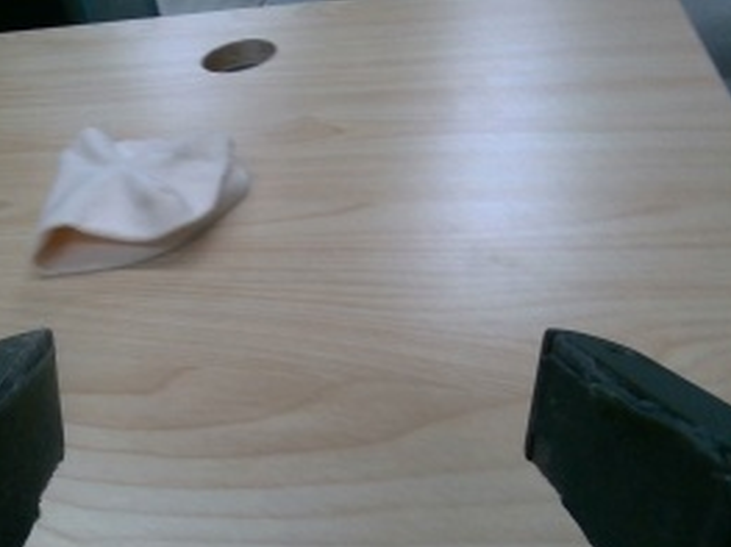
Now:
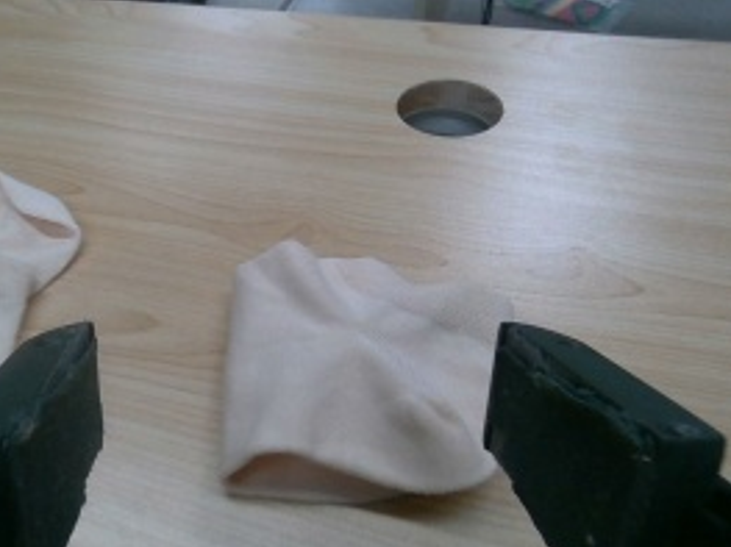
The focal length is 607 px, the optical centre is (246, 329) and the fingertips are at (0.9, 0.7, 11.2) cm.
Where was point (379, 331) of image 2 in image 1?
[139, 164]
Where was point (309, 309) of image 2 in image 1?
[95, 160]
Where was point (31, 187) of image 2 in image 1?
out of view
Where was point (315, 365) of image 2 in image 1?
[91, 184]
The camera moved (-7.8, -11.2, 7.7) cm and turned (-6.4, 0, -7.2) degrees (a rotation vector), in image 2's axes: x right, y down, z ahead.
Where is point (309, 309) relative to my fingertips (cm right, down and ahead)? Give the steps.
Match in image 1: (95, 160)
Lens distortion: small
Without the rotation = (95, 160) rotated by (6.4, 0, 7.2) degrees = (117, 66)
Disparity in y = 66 - 309 = -243 px
Pixels from centre = 66 - 329 = -263 px
Depth = (focal length × move down - pixels from centre × move ahead) / disparity = (607 × (-11.2) - (-263) × 7.7) / (-243) = (-6798.4 - (-2025.1)) / (-243) = -4773.3 / (-243) = 19.6 cm
Right of the camera = (x - centre x) × depth / focal length = (309 - 246) × 19.6 / 607 = 2.0 cm
Down from the camera = (y - centre y) × depth / focal length = (309 - 329) × 19.6 / 607 = -0.6 cm
Offset = (right, down, depth) - fingertips = (2.0, -0.6, 19.6) - (0.9, 0.7, 11.2) = (1.1, -1.3, 8.4) cm
Between the fingers? no
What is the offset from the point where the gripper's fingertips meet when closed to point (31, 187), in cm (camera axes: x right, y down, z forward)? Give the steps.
Match in image 1: out of view, so can't triangulate
Depth ≈ 26.7 cm
Right of the camera = (x - centre x) × depth / focal length = (31 - 246) × 26.7 / 607 = -9.5 cm
Down from the camera = (y - centre y) × depth / focal length = (187 - 329) × 26.7 / 607 = -6.2 cm
Offset = (right, down, depth) - fingertips = (-9.5, -6.2, 26.7) - (0.9, 0.7, 11.2) = (-10.4, -6.9, 15.5) cm
Between the fingers? no
